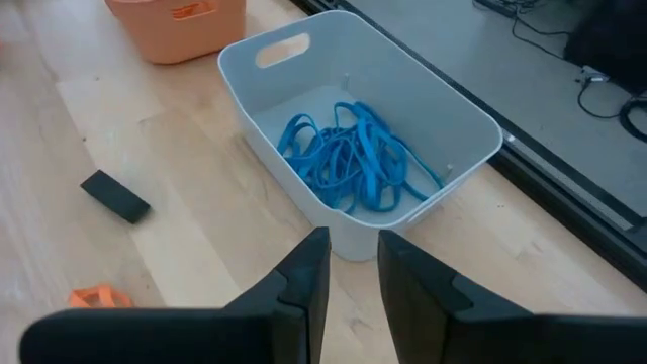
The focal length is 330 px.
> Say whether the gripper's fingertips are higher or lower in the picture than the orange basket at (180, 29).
lower
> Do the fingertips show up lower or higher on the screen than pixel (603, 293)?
higher
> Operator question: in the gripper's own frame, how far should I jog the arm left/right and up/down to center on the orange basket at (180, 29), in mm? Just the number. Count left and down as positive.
+158, -86
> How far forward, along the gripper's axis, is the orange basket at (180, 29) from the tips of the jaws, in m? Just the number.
0.267
